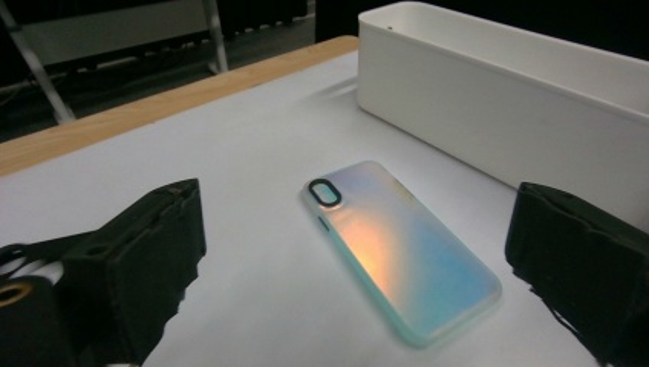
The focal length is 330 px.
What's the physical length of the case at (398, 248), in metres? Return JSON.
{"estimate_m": 0.151}
